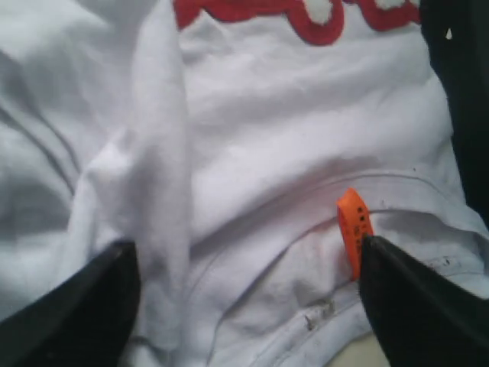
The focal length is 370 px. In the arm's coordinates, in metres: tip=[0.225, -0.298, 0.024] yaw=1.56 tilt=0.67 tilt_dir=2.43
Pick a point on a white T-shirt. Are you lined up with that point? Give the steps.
White T-shirt: pixel (306, 129)
Spot straight below the gripper: (215, 258)
Offset right in the image ≈ 0.045 m
Offset up in the image ≈ 0.056 m
Image right, in the arm's axes = (cos(yaw), sin(yaw)) = (cos(1.56), sin(1.56)) = (0.011, 1.000)
Image up, in the arm's axes = (-sin(yaw), cos(yaw)) = (-1.000, 0.011)
Move = offset right × image right + offset up × image up = 0.045 × (0.011, 1.000) + 0.056 × (-1.000, 0.011) = (-0.056, 0.046) m
New position = tip + move = (0.225, -0.298) + (-0.056, 0.046) = (0.169, -0.252) m
Distance to move = √((-0.056)² + 0.046²) = 0.072 m
Lined up (within 0.02 m)? 0.072 ≥ 0.02, so no
